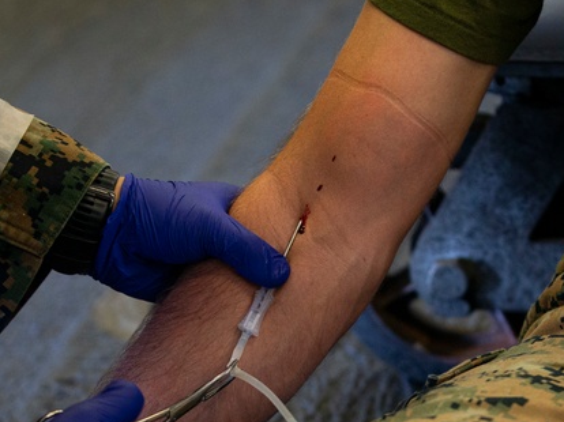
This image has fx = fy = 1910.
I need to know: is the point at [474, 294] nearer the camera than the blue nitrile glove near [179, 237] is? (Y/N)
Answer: N
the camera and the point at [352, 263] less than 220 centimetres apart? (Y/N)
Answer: Y
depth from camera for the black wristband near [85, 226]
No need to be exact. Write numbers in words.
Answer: one hundred twenty-seven centimetres
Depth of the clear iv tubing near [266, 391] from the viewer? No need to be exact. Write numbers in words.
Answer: one hundred twenty-one centimetres
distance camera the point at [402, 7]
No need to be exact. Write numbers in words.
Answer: one hundred eighteen centimetres
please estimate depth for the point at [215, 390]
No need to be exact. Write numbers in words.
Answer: one hundred twenty-two centimetres
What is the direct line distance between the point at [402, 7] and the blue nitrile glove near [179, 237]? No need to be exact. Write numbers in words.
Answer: twenty-one centimetres
